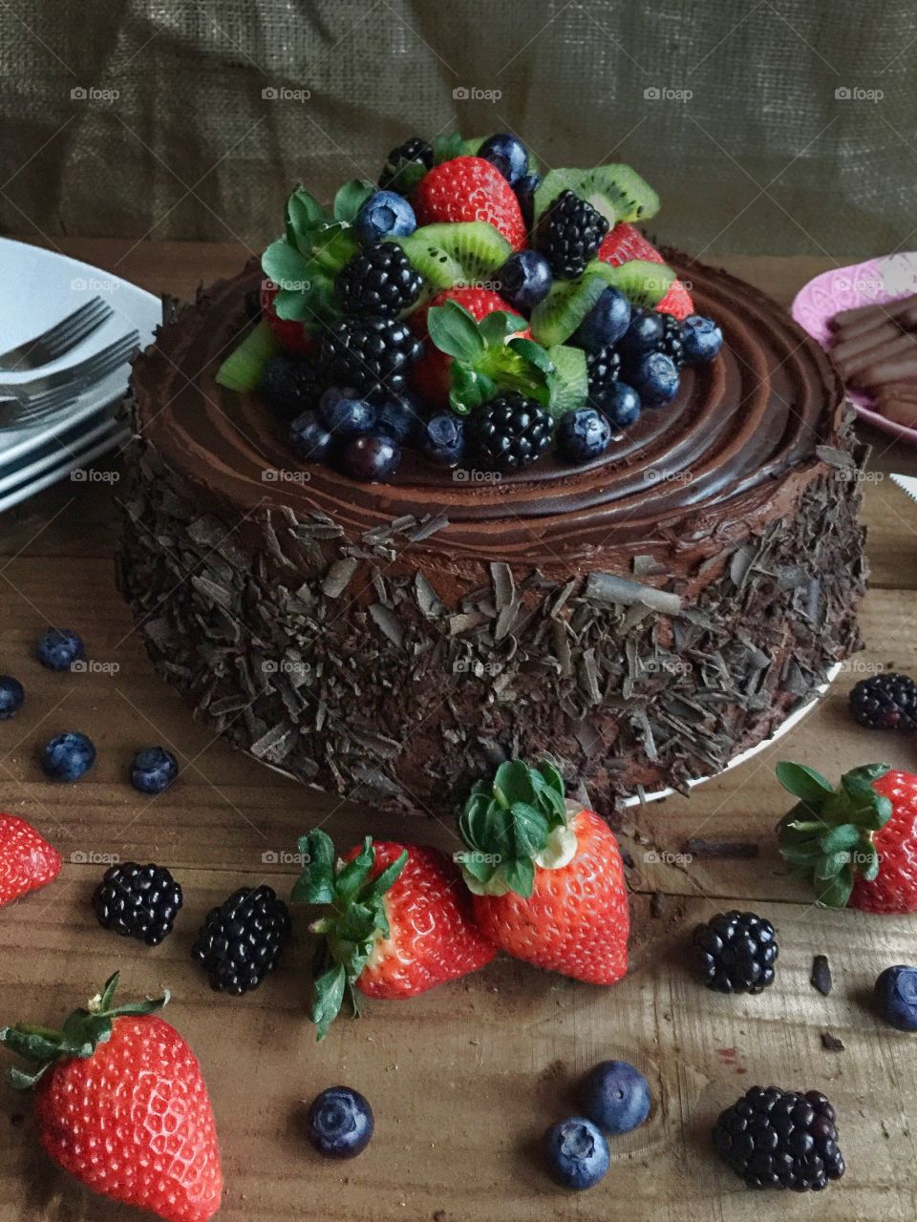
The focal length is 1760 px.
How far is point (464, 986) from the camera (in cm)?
43.5
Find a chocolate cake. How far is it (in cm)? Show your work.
Location: (498, 576)
Opposite edges: (125, 588), (859, 563)
Size in pixels = √((859 − 125)² + (588 − 563)²) = 734 px
Real size ≈ 18.3 cm
Distance from the camera = focal length × real size ÷ size in pixels = 1760 × 18.3 ÷ 734 = 43.9 cm
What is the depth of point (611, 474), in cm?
43.4
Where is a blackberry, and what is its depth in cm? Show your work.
Location: (780, 1139)
Opposite edges: (715, 1125), (842, 1156)
Size in pixels = √((842 − 715)² + (1156 − 1125)²) = 131 px
Real size ≈ 2.9 cm
Distance from the camera = focal length × real size ÷ size in pixels = 1760 × 2.9 ÷ 131 = 39.0 cm
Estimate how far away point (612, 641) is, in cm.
42.4
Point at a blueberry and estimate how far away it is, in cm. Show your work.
Location: (340, 1123)
Opposite edges: (339, 1086), (340, 1157)
Size in pixels = √((340 − 339)² + (1157 − 1086)²) = 71 px
Real size ≈ 1.6 cm
Distance from the camera = focal length × real size ÷ size in pixels = 1760 × 1.6 ÷ 71 = 39.7 cm
